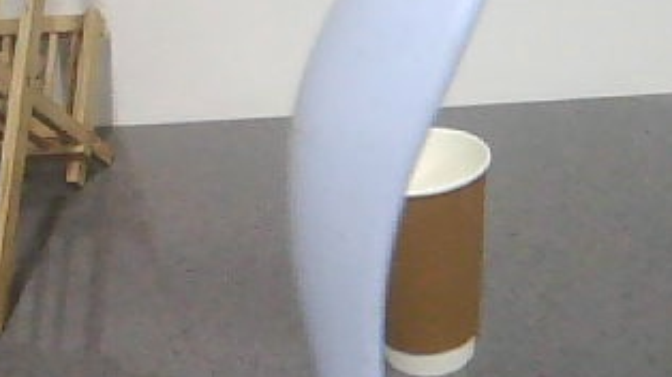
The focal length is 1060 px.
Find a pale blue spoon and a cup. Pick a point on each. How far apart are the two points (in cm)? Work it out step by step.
Pale blue spoon: pixel (386, 136), depth ≈ 9.9 cm
Cup: pixel (435, 255), depth ≈ 59.1 cm
Gap across the image ≈ 4.0 cm
Depth gap = 59.1 - 9.9 = 49.2 cm
Straight-line distance = √(gap across the image² + depth gap²) = √(4.0² + 49.2²) = 49.4 cm
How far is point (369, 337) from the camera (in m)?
0.101
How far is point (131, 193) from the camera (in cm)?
91.0
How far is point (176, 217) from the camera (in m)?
0.866
